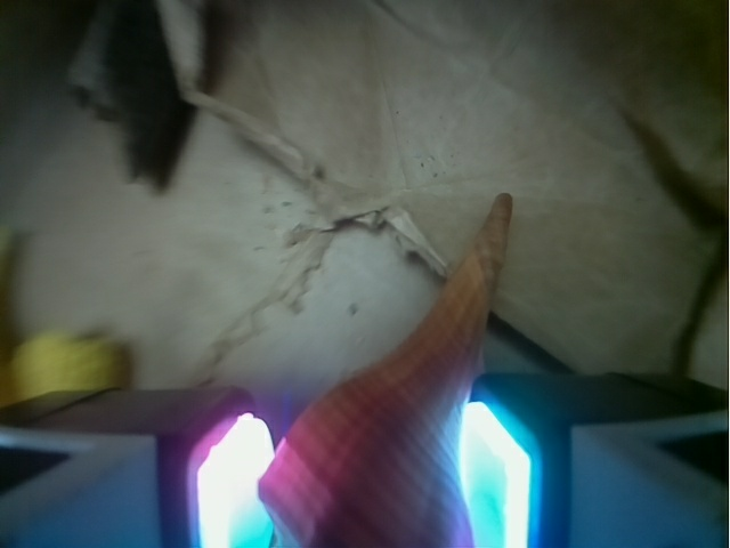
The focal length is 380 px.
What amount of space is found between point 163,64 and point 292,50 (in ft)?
0.094

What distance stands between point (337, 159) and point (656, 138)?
7.7 cm

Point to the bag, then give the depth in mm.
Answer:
(342, 148), 85 mm

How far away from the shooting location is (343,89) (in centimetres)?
8.7

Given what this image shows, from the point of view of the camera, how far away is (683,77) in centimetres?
7.3

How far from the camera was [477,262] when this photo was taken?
0.276 feet

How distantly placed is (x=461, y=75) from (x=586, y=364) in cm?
7.6

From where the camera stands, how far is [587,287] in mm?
86

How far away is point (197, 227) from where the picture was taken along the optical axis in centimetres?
8.6

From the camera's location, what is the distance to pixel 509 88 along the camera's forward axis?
9.1 cm

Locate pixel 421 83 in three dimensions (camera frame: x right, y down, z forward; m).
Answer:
(0.018, -0.048, 0.091)

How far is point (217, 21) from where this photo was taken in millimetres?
77

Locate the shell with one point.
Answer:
[388, 445]

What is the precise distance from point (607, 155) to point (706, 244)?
3.4 cm

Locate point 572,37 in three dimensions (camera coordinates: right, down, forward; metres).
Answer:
(0.054, -0.058, 0.084)

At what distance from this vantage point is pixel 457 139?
0.296ft
